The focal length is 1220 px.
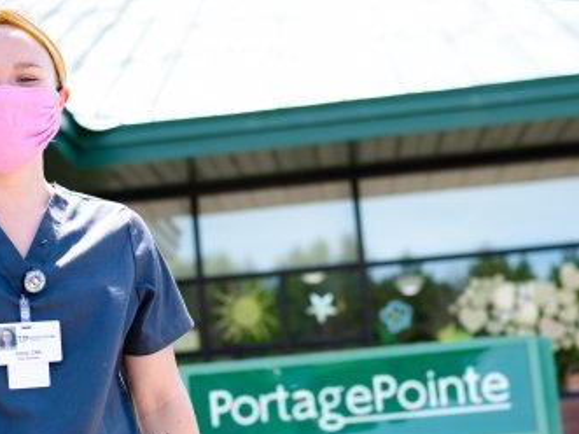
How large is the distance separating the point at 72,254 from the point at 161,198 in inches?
311

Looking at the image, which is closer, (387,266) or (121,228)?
(121,228)

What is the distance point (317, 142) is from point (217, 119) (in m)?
0.64

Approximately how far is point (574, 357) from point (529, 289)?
1.96ft

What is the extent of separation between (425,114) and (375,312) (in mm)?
2170

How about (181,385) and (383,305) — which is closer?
(181,385)

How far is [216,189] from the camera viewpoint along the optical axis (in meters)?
9.55

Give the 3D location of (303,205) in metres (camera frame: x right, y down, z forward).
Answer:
(0.11, -0.09, 9.57)

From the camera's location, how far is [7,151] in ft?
5.88

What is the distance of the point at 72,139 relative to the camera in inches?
289

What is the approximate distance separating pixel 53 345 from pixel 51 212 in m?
0.24

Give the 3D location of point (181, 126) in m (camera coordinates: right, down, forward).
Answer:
(-0.68, -0.56, 7.64)

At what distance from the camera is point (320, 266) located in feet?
30.9

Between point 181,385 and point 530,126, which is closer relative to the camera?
point 181,385

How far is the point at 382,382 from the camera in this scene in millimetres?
5448

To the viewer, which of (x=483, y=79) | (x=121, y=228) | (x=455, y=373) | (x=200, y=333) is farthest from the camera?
(x=200, y=333)

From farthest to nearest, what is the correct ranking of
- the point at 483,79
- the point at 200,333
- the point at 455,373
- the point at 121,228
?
the point at 200,333 → the point at 483,79 → the point at 455,373 → the point at 121,228

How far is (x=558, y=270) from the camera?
30.8 feet

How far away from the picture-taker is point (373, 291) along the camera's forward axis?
937 centimetres

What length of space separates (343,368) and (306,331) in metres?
3.86

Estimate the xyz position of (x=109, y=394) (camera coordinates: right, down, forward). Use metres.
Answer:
(-0.25, 0.25, 1.69)

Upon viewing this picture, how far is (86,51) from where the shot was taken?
9460 millimetres

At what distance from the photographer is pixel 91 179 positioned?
8.94 metres
